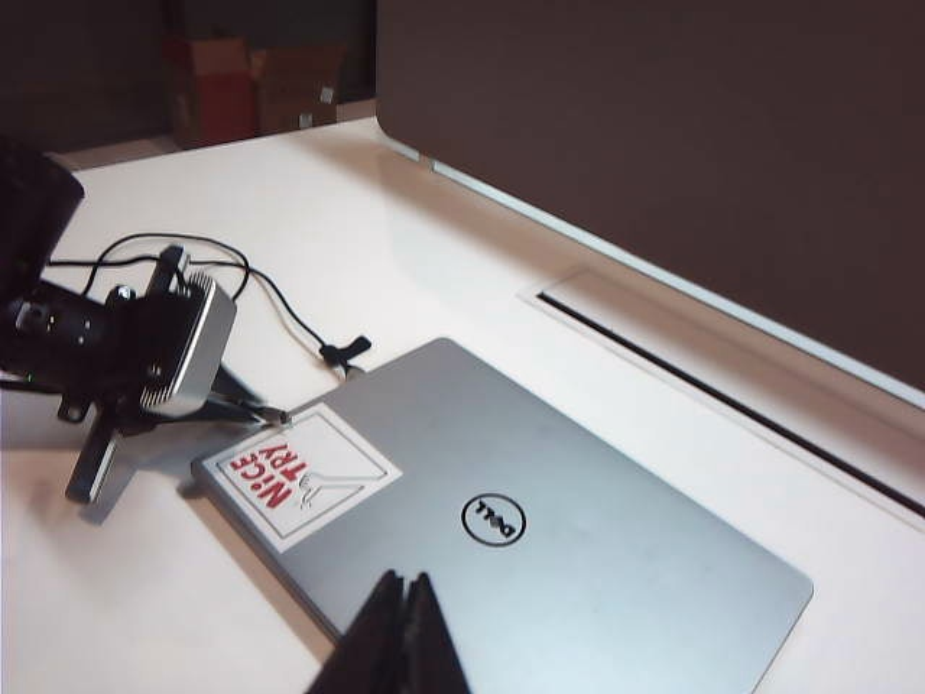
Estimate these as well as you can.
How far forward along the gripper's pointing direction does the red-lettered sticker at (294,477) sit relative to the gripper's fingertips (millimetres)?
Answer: 247mm
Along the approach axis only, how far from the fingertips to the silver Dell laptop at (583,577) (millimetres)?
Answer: 194mm
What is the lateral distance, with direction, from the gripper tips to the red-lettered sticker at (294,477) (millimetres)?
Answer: left by 108mm
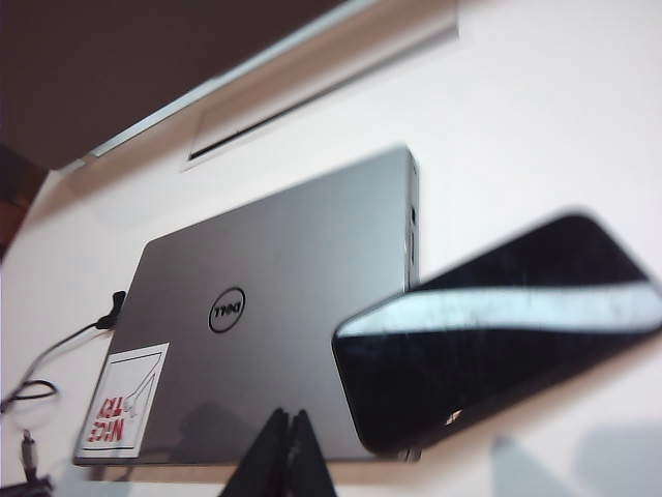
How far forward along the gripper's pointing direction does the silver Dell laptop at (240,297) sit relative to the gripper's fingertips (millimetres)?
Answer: 239mm
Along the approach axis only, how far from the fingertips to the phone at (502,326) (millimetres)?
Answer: 128mm
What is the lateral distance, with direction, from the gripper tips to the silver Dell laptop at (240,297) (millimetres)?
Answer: left by 74mm
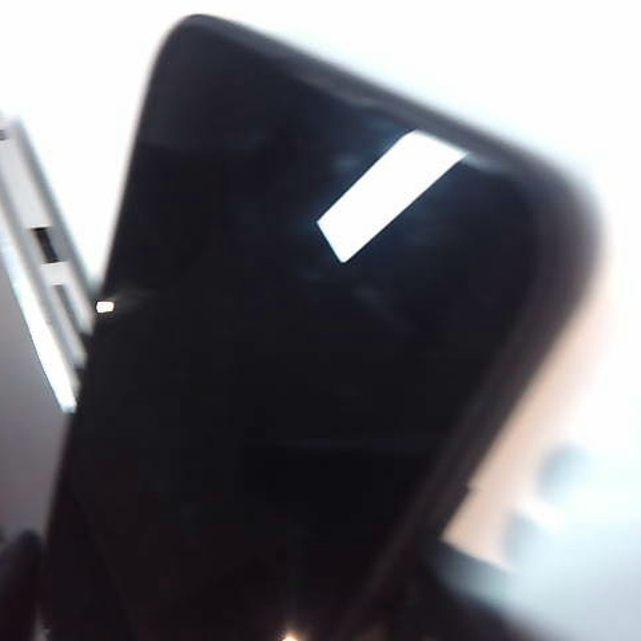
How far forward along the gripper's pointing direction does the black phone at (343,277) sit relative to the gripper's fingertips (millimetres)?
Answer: 12mm
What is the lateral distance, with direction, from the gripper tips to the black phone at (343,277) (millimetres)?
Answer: right by 18mm
